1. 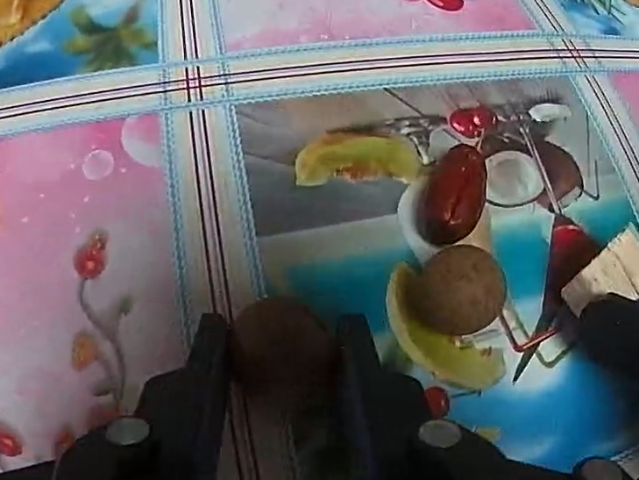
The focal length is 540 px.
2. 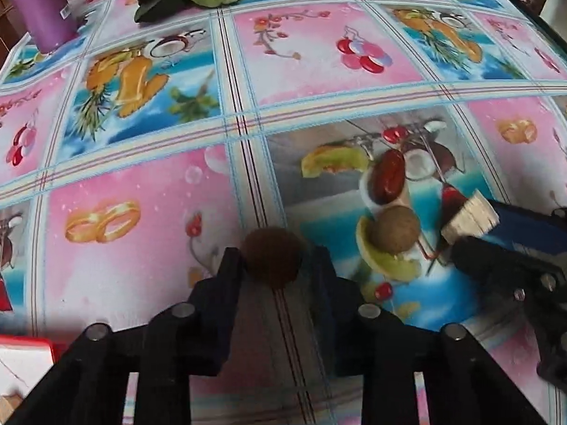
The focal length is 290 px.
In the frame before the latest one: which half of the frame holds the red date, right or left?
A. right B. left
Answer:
A.
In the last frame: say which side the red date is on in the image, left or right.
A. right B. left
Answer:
A.
